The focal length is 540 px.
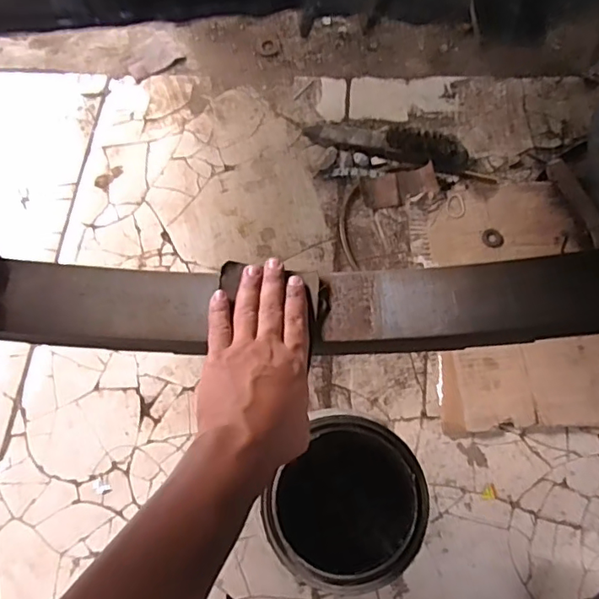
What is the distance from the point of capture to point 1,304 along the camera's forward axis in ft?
1.38

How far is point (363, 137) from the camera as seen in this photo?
2.652 feet

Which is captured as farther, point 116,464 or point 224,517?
point 116,464

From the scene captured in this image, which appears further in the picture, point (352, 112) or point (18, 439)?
point (352, 112)

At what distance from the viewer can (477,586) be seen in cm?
59.2

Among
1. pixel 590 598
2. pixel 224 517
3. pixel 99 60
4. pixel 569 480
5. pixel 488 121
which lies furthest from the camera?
pixel 99 60

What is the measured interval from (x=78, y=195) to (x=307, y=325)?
0.56m

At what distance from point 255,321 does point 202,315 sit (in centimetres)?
4.7

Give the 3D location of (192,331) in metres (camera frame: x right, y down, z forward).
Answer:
(-0.087, 0.026, 0.441)

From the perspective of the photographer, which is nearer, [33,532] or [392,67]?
[33,532]

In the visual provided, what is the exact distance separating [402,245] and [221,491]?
51.7 cm

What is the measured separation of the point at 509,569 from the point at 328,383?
0.29 meters

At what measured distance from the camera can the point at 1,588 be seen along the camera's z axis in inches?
24.92

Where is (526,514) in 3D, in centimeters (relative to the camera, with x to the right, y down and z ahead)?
(25.8, 24.5, 62.0)

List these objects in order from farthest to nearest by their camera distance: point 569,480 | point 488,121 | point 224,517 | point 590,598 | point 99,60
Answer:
1. point 99,60
2. point 488,121
3. point 569,480
4. point 590,598
5. point 224,517

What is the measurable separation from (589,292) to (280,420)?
26.7cm

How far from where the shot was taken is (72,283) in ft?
1.43

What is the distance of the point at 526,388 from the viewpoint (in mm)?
671

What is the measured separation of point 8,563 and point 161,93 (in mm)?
711

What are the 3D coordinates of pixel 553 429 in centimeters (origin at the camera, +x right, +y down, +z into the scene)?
(30.6, 15.6, 65.5)

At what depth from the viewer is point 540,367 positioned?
68.2 centimetres

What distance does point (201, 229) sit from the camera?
79.7 centimetres

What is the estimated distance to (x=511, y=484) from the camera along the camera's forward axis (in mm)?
635
